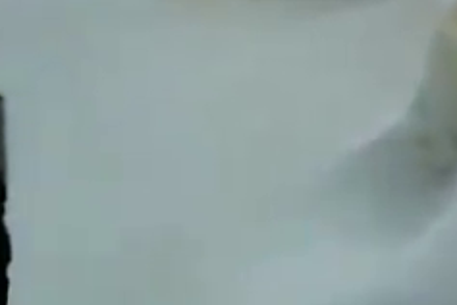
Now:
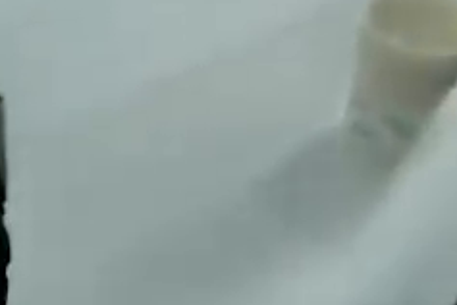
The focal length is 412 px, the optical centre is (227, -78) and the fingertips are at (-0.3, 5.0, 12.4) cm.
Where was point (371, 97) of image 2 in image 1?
[436, 104]
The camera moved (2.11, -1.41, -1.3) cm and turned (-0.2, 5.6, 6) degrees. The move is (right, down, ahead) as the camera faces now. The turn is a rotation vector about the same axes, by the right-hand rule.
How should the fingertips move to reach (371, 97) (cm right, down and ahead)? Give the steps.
In image 1: (436, 104)
Lens distortion: too large to triangulate
Depth by eye ≈ 22.6 cm
Right of the camera ≈ 8.8 cm
Down from the camera ≈ 10.7 cm
Offset = (right, down, depth) - fingertips = (8.8, 10.7, 22.6) - (-0.3, 5.0, 12.4) = (9.1, 5.7, 10.2) cm
Between the fingers? no
